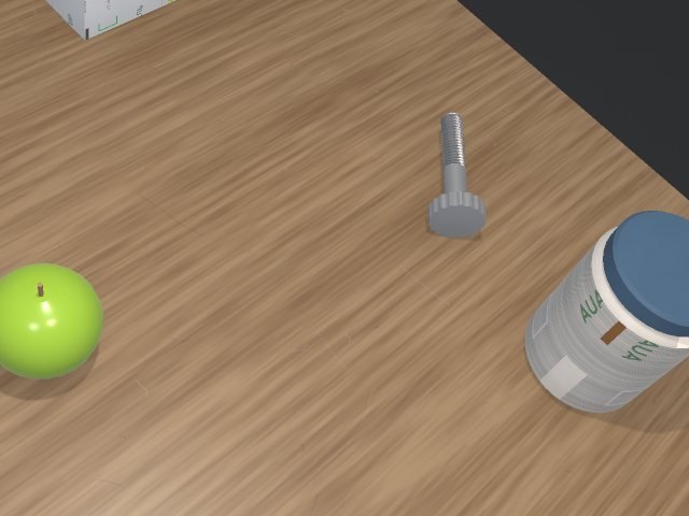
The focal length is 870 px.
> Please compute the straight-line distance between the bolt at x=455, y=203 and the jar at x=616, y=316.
5.5 inches
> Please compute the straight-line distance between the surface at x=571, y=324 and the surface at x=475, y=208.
4.2 inches
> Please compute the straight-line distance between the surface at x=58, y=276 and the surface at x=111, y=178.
4.8 inches
